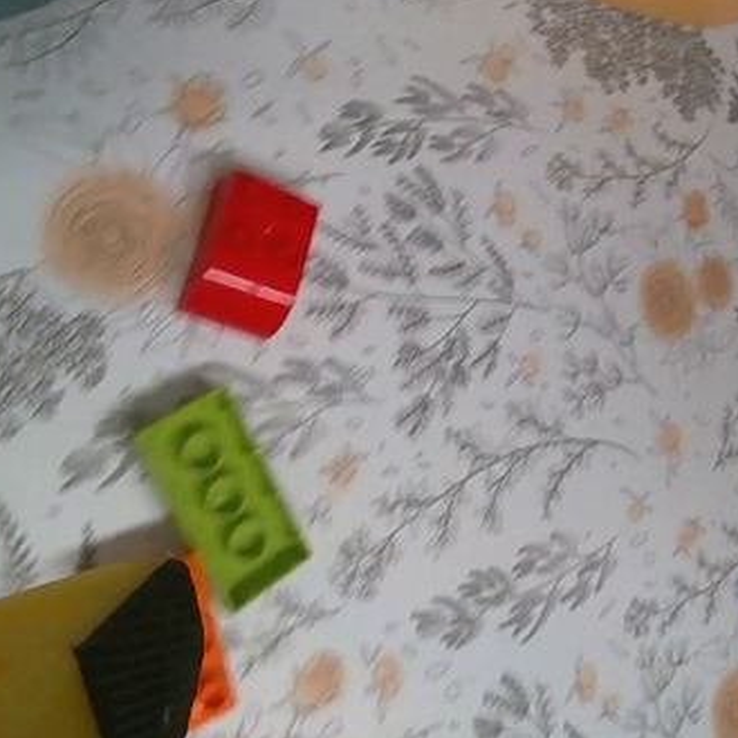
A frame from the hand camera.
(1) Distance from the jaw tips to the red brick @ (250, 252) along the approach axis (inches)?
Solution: 7.2 in along the approach axis.
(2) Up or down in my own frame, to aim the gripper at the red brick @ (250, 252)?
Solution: Go down.
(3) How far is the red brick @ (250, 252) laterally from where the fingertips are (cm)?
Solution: I'd say 7.6 cm left.
